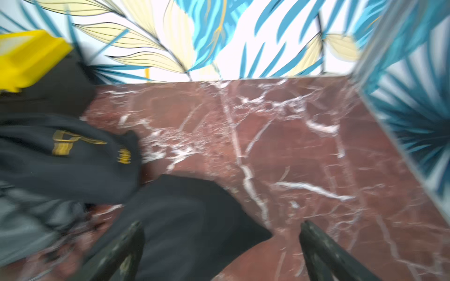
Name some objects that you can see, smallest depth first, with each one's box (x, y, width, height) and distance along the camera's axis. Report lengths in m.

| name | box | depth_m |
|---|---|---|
| black cloth | [87, 175, 185, 106] | 0.204 |
| black fabric bag | [0, 113, 141, 91] | 0.225 |

